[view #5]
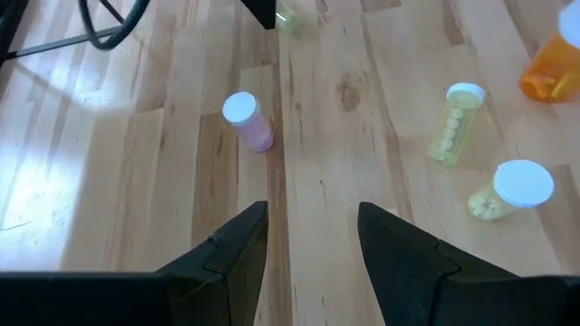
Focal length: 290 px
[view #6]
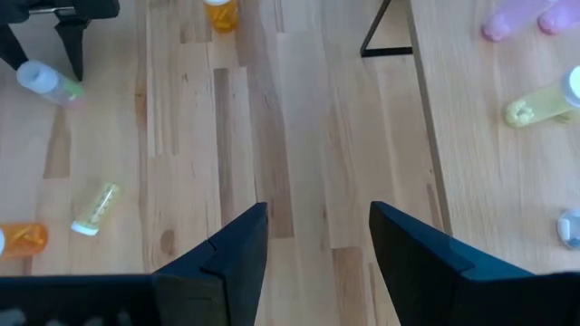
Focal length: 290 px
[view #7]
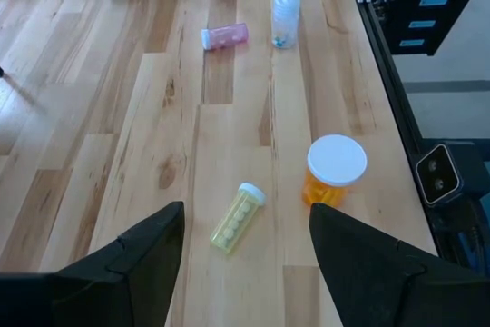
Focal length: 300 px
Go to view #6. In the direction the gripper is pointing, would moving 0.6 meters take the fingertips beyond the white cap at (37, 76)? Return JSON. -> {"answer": true}
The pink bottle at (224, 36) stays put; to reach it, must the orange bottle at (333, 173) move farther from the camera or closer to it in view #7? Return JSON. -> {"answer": "farther"}
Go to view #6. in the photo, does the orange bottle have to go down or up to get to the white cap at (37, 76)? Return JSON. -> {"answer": "up"}
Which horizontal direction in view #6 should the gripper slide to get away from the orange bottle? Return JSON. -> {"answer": "right"}
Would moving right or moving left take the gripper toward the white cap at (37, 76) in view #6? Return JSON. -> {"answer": "left"}
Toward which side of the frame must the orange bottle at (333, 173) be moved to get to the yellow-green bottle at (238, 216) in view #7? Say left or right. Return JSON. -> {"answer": "left"}
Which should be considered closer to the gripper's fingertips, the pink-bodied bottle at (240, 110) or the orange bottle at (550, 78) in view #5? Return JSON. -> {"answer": "pink-bodied bottle"}
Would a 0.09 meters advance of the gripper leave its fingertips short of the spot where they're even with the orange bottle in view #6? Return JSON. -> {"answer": true}
